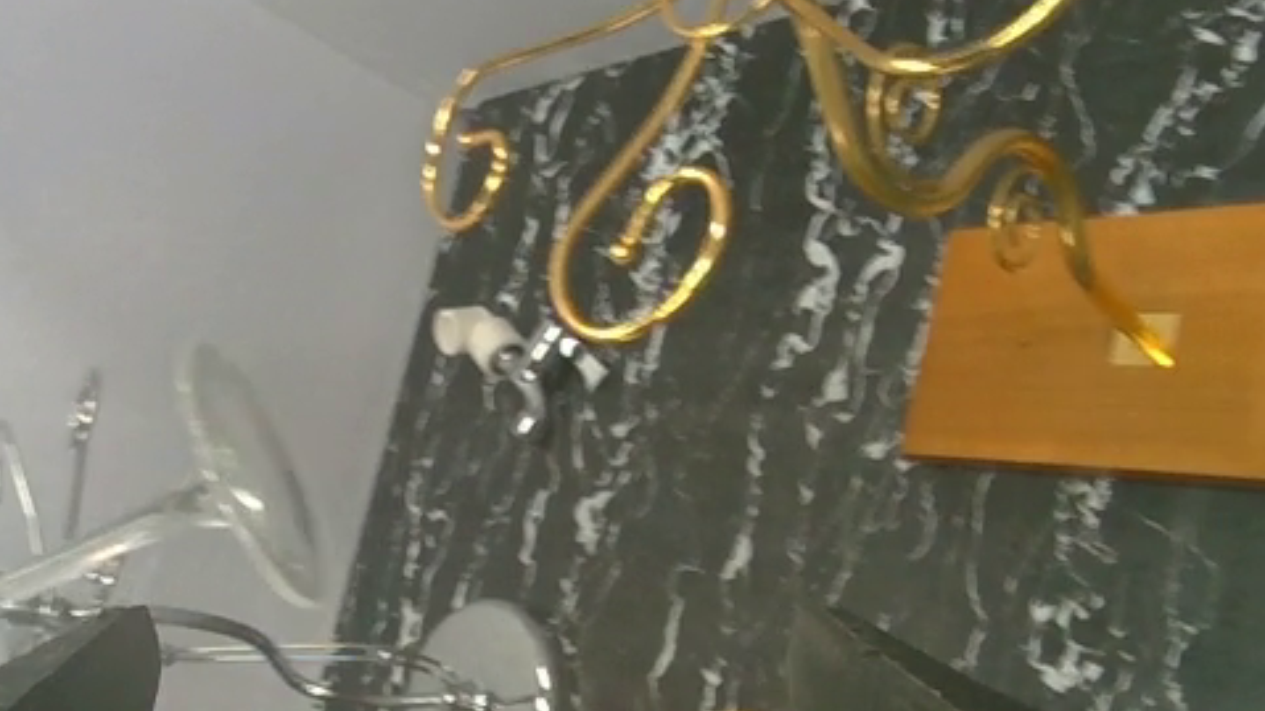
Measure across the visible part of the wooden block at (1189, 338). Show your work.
Physical size ≈ 11.9 cm
Endpoints: (1179, 475), (1199, 208)
Apparent size = √((1199 − 1179)² + (475 − 208)²) = 268 px
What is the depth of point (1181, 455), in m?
0.476
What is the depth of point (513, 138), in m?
0.941
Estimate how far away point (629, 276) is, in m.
0.791
